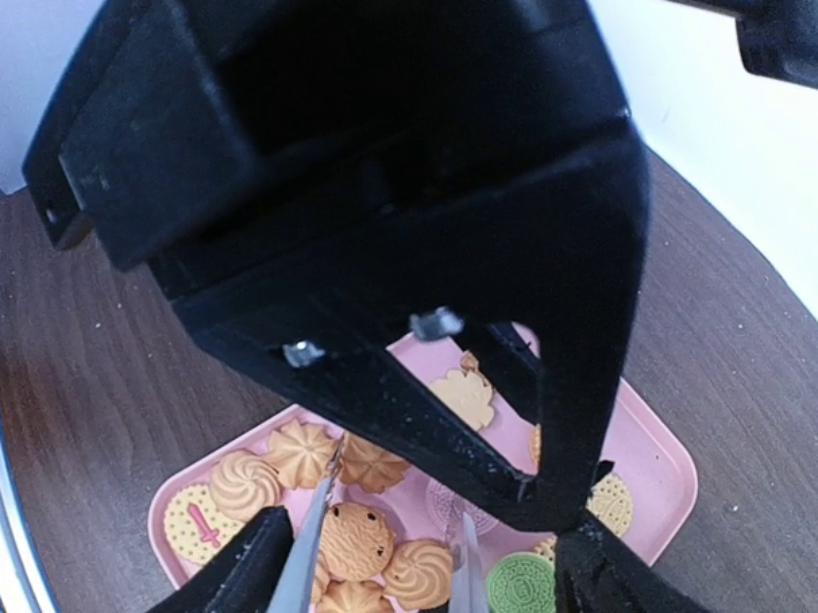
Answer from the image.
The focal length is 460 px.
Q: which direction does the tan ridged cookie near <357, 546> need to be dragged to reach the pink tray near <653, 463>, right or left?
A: right
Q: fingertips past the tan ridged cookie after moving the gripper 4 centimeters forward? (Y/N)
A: N
